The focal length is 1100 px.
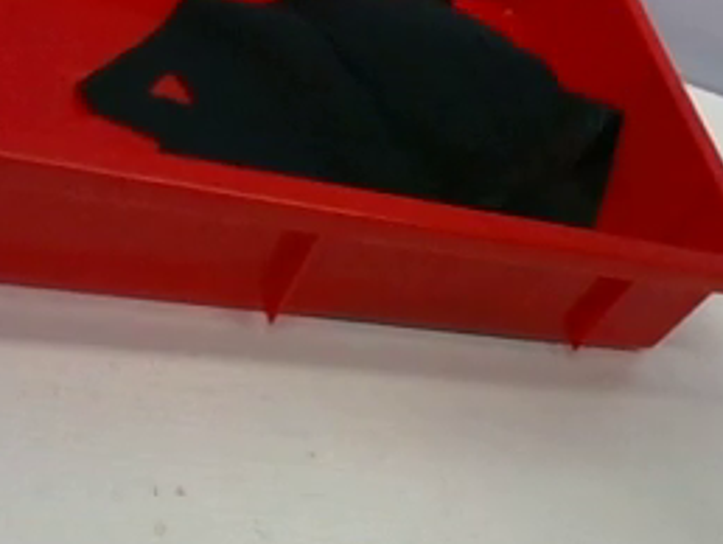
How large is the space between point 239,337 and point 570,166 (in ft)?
0.676

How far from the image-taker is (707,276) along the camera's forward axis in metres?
0.453

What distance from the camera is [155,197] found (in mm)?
364

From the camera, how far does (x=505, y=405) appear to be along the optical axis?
1.507ft

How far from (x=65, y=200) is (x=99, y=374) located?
0.061 metres

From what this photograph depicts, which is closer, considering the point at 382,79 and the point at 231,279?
the point at 231,279

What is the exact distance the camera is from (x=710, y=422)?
20.00 inches

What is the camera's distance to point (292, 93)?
0.516 m

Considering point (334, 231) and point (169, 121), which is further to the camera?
point (169, 121)

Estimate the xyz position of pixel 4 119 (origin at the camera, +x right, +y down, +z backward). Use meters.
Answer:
(-0.131, -0.055, -0.452)

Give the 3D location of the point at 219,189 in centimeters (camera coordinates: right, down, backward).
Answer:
(-4.3, -2.5, -36.8)

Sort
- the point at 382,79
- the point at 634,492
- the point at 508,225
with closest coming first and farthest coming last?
the point at 508,225
the point at 634,492
the point at 382,79

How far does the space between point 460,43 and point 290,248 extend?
0.626 ft

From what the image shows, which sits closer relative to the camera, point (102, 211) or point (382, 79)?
point (102, 211)

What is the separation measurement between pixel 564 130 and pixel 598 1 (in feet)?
0.359

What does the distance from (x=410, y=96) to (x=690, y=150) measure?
0.451ft

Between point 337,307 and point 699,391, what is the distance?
0.195m

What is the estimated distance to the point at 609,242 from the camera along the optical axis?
1.426 feet

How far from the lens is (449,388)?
453 mm

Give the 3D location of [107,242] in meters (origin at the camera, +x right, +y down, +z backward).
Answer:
(-0.082, -0.008, -0.390)

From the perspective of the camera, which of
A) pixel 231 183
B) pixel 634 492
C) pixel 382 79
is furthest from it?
pixel 382 79

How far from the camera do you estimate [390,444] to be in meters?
0.421

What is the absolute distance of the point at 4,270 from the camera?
39.5cm
